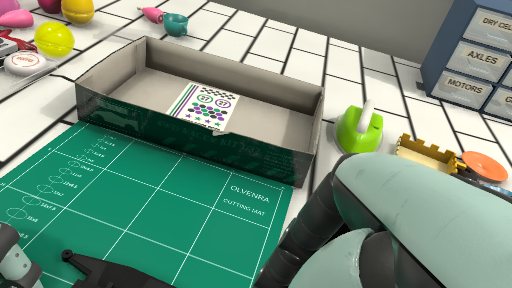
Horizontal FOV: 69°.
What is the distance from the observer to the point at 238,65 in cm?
45.2

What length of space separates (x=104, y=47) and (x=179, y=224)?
1.063ft

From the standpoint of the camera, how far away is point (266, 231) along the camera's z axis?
30.0cm

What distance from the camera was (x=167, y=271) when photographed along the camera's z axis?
0.833 feet

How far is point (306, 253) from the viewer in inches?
6.34

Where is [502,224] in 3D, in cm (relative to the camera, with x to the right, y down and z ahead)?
(4.4, 1.4, 6.7)

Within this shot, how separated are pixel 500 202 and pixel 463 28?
544 mm

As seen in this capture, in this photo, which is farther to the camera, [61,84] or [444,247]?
[61,84]

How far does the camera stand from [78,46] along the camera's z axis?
0.49 meters

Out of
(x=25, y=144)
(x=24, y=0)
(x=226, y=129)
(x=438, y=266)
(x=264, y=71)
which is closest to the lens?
(x=438, y=266)

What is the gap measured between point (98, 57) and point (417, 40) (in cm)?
58.7

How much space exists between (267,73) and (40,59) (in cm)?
25.9

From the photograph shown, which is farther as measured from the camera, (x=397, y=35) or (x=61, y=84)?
(x=397, y=35)

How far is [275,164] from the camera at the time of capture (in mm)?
340

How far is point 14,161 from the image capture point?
12.10 inches

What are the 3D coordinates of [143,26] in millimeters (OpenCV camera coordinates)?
(-178, -186, 586)

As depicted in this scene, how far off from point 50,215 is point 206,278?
124 mm

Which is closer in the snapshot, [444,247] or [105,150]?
[444,247]

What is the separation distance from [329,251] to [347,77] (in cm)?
53.2

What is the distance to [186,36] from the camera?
0.59 meters

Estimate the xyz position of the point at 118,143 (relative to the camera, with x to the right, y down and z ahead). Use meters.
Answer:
(-0.130, 0.000, 0.349)

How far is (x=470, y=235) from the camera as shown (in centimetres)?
6.7

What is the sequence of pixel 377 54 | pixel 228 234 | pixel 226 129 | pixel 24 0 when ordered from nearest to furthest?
pixel 228 234 < pixel 226 129 < pixel 24 0 < pixel 377 54
